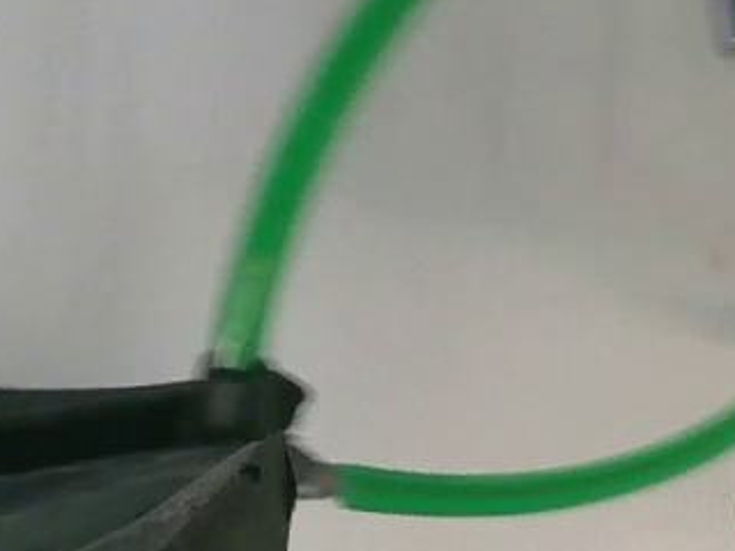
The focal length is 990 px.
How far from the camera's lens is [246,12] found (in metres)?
0.512

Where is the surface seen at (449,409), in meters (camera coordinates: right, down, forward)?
(0.036, 0.058, 0.428)

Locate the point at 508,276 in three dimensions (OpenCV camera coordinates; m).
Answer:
(0.059, 0.001, 0.405)

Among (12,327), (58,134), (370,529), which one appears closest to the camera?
(370,529)

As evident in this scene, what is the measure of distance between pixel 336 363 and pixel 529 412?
0.110 m

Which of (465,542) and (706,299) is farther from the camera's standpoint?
(465,542)

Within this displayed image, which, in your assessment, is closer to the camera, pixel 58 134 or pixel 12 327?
pixel 58 134

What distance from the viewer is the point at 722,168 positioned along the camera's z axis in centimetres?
34.1

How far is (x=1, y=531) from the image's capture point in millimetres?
216

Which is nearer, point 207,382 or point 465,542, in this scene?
point 207,382

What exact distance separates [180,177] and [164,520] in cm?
44.9

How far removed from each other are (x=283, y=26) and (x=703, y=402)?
0.273 m

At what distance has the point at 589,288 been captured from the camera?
380 mm

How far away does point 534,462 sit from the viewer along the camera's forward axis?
0.398 metres

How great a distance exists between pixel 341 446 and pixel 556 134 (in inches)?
7.20

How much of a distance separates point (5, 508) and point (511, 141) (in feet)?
0.826

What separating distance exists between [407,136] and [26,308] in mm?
323

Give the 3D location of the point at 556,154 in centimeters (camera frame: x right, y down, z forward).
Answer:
(7.6, -4.8, 38.9)

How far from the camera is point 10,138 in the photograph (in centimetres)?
66.3

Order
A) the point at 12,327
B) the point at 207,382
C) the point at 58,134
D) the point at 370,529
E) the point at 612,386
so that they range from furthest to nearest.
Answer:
the point at 12,327, the point at 58,134, the point at 370,529, the point at 612,386, the point at 207,382

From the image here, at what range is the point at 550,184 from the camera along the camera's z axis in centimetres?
39.2

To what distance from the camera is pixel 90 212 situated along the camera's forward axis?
607 millimetres

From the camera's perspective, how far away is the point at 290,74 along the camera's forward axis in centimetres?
49.1
